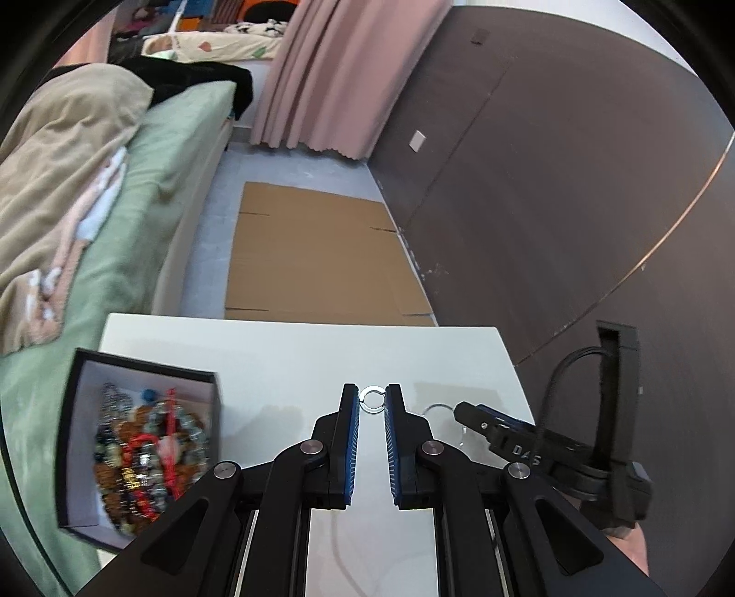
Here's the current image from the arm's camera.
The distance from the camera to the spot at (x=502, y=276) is 73 cm.
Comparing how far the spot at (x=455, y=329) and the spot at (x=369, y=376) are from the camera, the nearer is the spot at (x=369, y=376).
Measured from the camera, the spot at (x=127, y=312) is 23 cm away.
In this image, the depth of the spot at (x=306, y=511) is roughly 6 cm.
